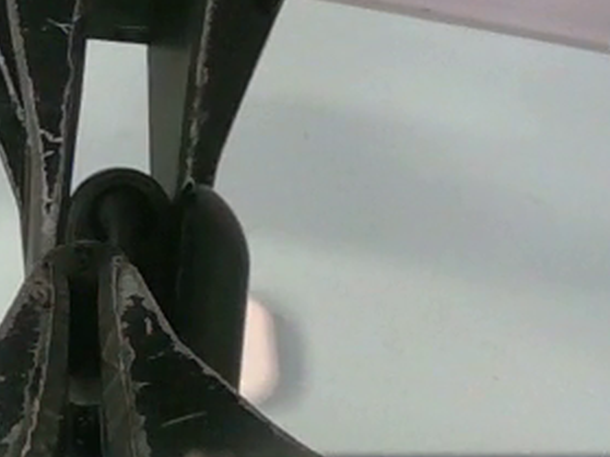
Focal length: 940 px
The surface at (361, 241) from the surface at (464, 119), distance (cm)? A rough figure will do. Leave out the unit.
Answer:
15
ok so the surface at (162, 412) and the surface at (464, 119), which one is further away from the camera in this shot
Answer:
surface at (464, 119)
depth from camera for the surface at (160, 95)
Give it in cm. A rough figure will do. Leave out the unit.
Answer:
23
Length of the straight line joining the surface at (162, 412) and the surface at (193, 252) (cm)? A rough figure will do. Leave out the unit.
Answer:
11
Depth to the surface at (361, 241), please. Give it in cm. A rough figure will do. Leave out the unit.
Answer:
64
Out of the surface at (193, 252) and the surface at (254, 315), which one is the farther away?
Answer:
surface at (254, 315)
